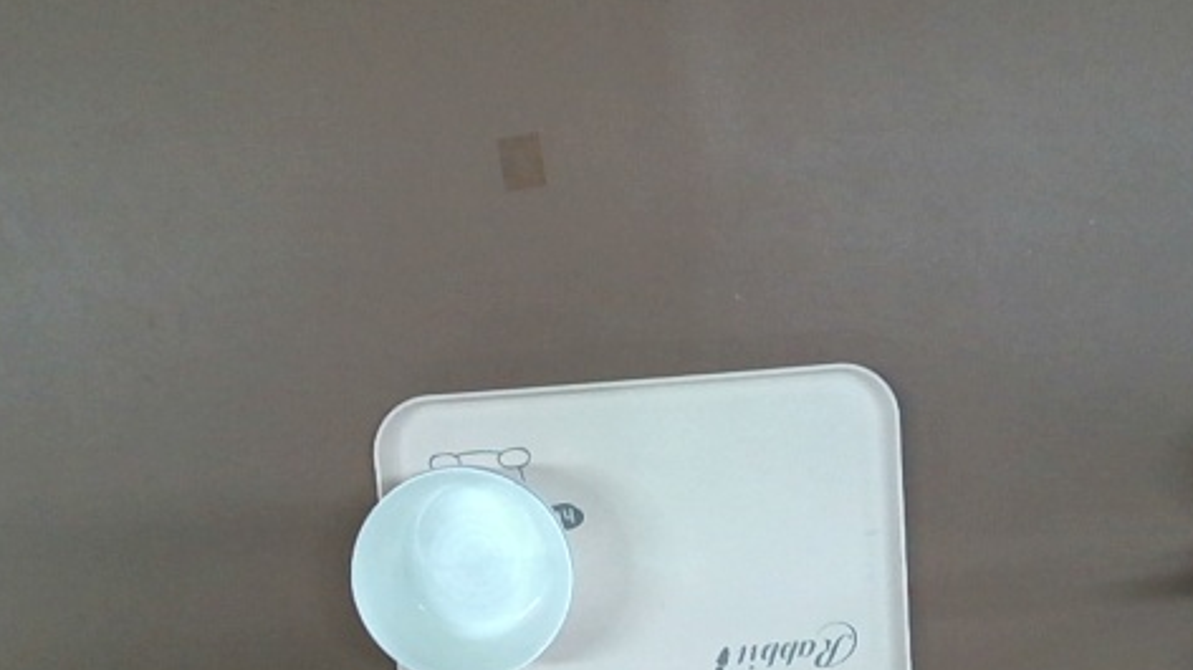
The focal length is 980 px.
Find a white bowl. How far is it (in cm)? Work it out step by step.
Pixel: (458, 567)
Edge pixels: (352, 575), (572, 575)
Apparent size = 572 − 352 = 220 px
Actual size ≈ 11.8 cm
Depth = focal length × actual size ÷ apparent size = 980 × 11.8 ÷ 220 = 52.6 cm
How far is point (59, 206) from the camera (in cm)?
55.8
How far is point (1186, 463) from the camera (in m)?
0.58
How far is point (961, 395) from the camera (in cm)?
57.5
